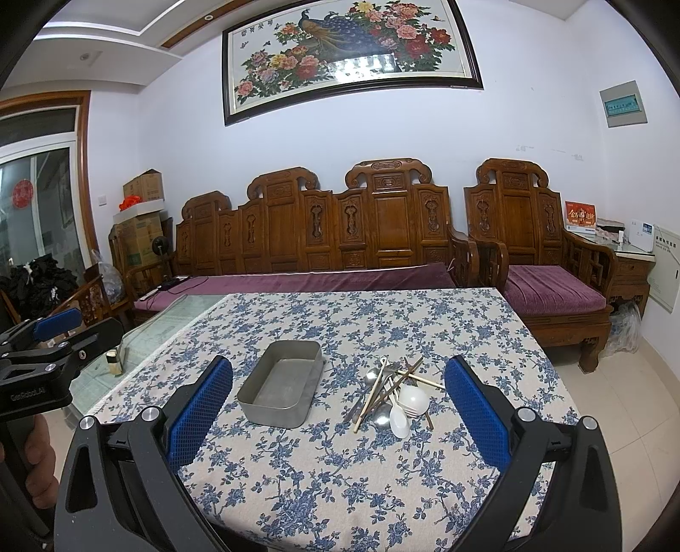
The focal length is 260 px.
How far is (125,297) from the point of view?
5.100ft

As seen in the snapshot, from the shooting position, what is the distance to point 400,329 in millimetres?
677

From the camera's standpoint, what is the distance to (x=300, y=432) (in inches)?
15.62

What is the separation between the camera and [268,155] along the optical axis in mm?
1607

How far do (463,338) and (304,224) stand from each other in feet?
4.226

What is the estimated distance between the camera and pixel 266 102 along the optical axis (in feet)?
4.774

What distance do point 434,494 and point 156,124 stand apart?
2986 mm

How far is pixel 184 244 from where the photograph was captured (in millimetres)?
1919

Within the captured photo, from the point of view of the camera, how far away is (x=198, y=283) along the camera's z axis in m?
1.717

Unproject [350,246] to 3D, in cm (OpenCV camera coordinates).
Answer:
(7.5, -24.6, 157.6)

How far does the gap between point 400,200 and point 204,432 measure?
1559mm

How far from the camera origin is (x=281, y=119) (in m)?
1.497

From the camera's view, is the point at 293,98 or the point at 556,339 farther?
the point at 293,98

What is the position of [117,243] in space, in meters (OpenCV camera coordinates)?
(-1.852, -0.358, 1.591)

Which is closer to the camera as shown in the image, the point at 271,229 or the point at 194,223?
the point at 271,229

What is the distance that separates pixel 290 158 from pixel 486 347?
1.595m

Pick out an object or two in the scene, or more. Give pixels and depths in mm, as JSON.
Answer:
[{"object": "empty grey metal tray", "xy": [282, 389], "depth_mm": 506}]

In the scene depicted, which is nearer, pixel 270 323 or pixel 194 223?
pixel 270 323
